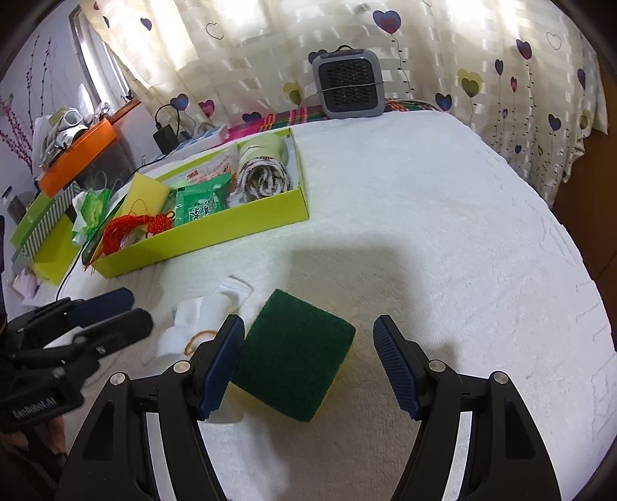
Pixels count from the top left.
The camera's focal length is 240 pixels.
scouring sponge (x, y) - [297, 355]
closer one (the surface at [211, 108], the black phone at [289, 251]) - not found
